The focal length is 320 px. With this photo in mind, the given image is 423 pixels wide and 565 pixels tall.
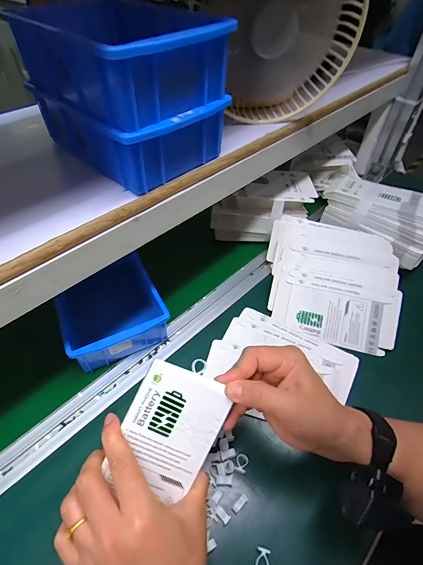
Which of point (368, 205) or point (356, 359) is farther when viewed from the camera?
point (368, 205)

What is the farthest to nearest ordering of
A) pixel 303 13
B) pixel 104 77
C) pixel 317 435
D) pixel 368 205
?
pixel 368 205
pixel 303 13
pixel 317 435
pixel 104 77

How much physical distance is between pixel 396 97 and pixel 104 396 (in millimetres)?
769

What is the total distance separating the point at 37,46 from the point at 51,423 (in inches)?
15.85

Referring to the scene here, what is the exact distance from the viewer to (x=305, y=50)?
1.314 feet

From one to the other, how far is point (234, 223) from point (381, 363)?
31.9cm

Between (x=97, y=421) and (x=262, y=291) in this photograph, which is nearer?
(x=97, y=421)

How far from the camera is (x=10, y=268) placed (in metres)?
0.25

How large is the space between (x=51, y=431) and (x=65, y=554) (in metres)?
0.18

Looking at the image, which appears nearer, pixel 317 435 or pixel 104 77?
pixel 104 77

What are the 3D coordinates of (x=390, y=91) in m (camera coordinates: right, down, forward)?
(0.356, -0.380, 0.637)

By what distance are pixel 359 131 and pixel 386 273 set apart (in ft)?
1.30

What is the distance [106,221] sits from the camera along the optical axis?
0.29 metres

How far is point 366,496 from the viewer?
0.859 feet

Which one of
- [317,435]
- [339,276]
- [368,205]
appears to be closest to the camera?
[317,435]

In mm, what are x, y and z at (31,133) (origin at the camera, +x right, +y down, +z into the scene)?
(-262, -215, 452)

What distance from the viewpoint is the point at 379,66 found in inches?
24.35

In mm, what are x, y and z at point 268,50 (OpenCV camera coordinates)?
(65, -264, 360)

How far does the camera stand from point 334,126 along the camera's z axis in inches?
20.76

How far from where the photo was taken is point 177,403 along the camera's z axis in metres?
0.27

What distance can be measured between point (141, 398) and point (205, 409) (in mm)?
55

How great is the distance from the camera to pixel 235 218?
574mm

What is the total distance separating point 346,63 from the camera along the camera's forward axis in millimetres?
381
